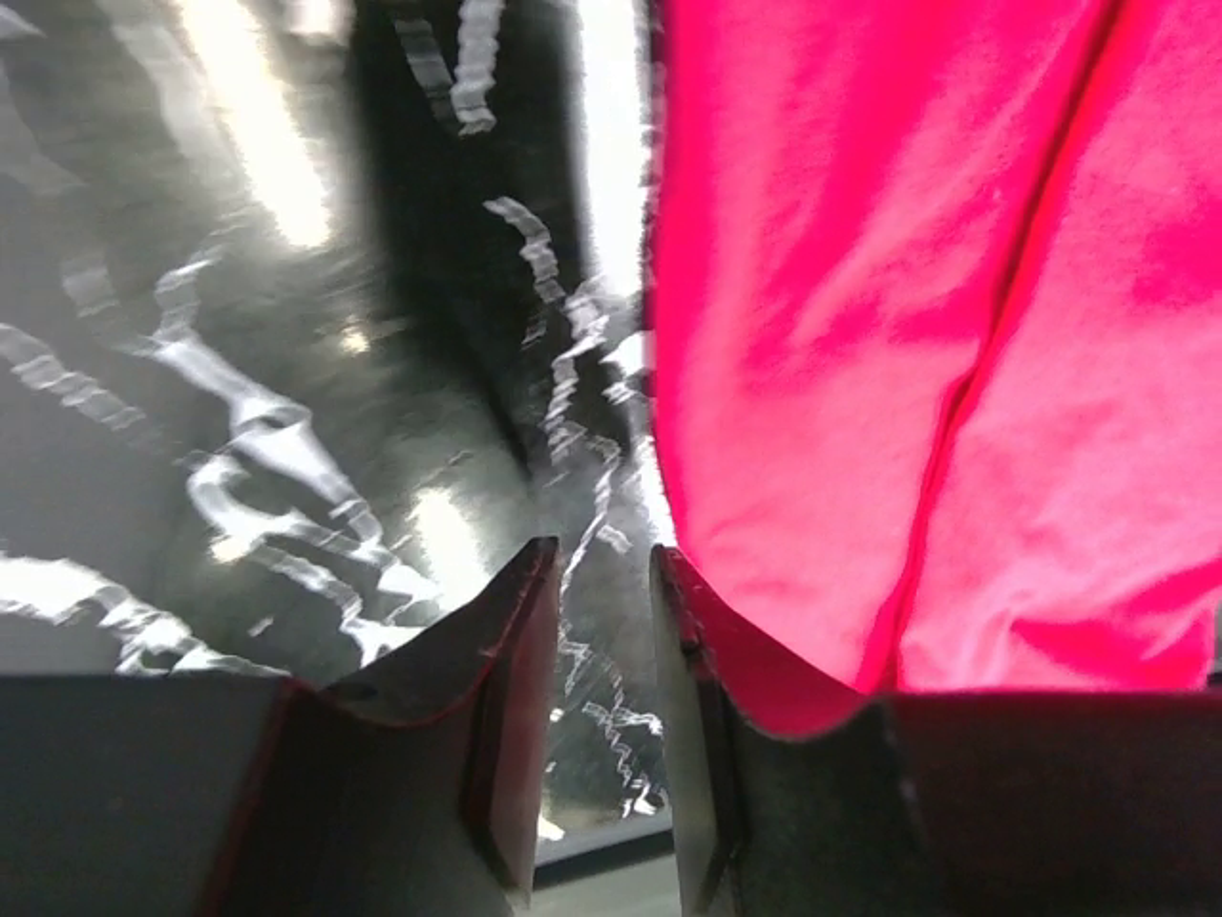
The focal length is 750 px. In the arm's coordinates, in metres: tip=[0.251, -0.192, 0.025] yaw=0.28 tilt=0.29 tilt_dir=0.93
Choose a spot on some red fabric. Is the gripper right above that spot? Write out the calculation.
Red fabric: pixel (940, 243)
Spot straight below the gripper: (588, 507)
Gap right in the picture ~ 0.061 m
Gap up in the picture ~ 0.058 m
Picture right, in the arm's axes = (cos(yaw), sin(yaw)) = (cos(0.28), sin(0.28)) = (0.961, 0.276)
Picture up, in the arm's axes = (-sin(yaw), cos(yaw)) = (-0.276, 0.961)
Move = gap right * picture right + gap up * picture up = 0.061 * (0.961, 0.276) + 0.058 * (-0.276, 0.961) = (0.043, 0.073) m
Target = tip + move = (0.251, -0.192) + (0.043, 0.073) = (0.294, -0.119) m
Length of the move = sqrt(0.043**2 + 0.073**2) = 0.085 m
Lined up (within 0.02 m)? 0.085 >= 0.02, so no
